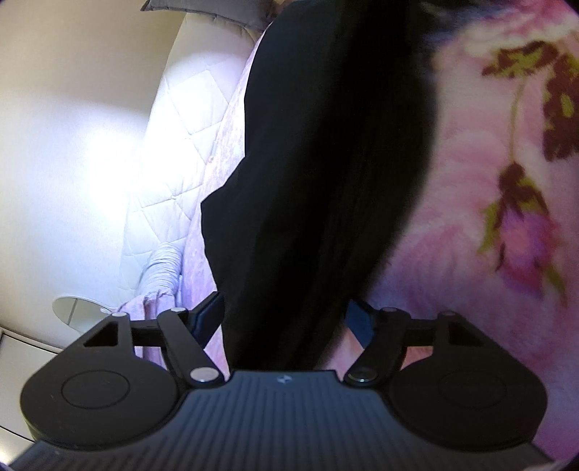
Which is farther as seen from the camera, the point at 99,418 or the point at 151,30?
the point at 151,30

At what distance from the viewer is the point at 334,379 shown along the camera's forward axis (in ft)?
0.200

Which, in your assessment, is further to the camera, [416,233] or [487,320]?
[416,233]

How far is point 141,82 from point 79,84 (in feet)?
0.929

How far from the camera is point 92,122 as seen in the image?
0.785 metres

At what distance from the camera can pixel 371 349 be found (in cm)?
7.4

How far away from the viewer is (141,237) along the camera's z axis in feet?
3.198

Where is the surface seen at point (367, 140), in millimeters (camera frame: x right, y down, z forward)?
(44, -52, 136)

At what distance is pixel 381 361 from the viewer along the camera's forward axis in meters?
0.067

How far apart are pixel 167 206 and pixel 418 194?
3.054 ft

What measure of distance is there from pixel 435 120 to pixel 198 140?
800 millimetres

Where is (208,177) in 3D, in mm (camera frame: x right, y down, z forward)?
(-227, -174, 761)

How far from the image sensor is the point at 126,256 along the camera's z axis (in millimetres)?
1027

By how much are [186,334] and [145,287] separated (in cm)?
87.3

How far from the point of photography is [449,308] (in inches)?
4.46

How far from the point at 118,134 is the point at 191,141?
347mm

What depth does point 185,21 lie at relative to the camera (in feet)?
1.916

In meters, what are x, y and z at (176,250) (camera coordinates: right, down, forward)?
(-0.423, 0.053, 0.981)

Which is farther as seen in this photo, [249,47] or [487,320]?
[249,47]

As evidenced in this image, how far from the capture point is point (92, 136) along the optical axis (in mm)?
810

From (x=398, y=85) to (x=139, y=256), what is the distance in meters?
1.133

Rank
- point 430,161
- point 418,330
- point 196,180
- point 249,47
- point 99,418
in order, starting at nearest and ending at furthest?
point 99,418, point 418,330, point 430,161, point 249,47, point 196,180

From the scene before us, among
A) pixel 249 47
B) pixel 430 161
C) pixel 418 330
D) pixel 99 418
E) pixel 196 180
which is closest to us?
pixel 99 418
